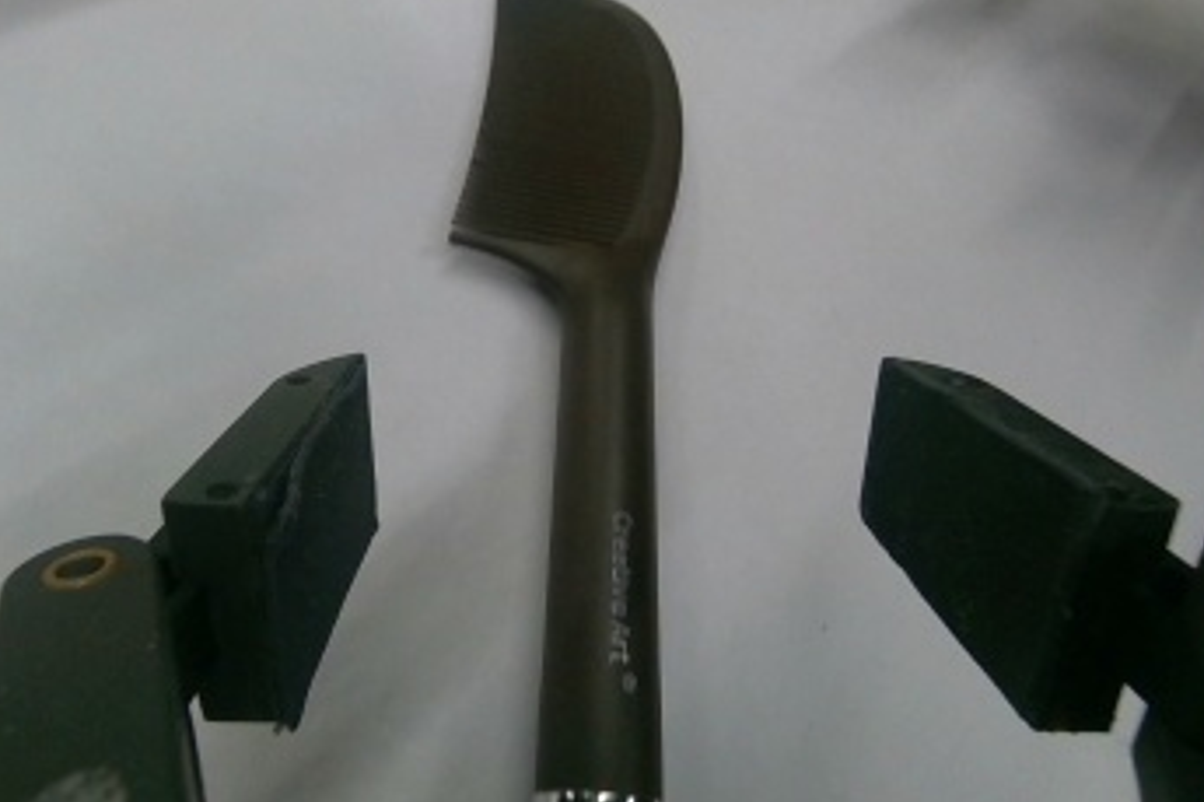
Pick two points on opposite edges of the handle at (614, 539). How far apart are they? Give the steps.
True span ≈ 1.7 cm
Opposite edges: (551, 539), (652, 539)
Apparent span = 652 − 551 = 101 px
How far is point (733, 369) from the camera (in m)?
0.175
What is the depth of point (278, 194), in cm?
16.5
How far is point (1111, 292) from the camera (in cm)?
22.5
